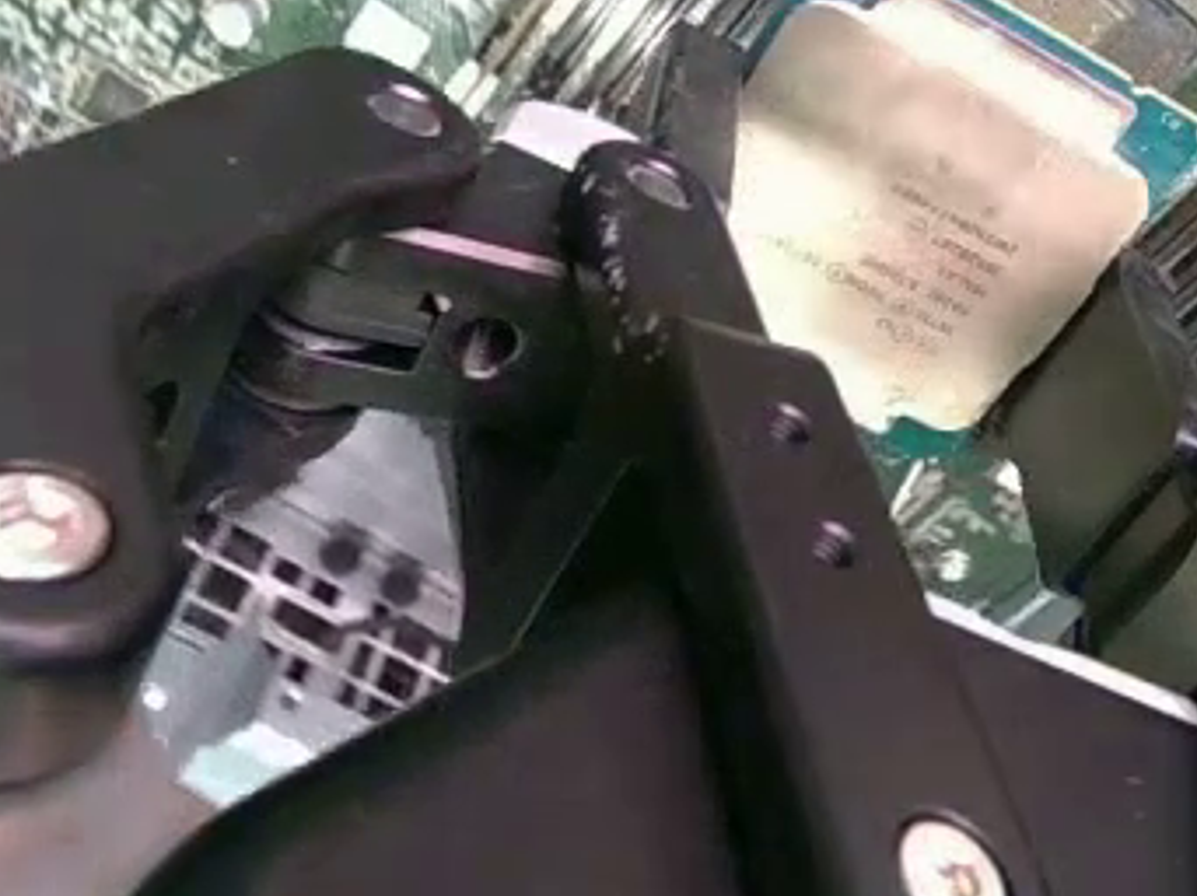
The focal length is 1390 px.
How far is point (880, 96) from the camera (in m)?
0.136
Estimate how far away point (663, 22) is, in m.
0.257
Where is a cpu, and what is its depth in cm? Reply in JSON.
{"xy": [918, 239], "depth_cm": 14.5}
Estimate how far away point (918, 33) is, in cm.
13.4
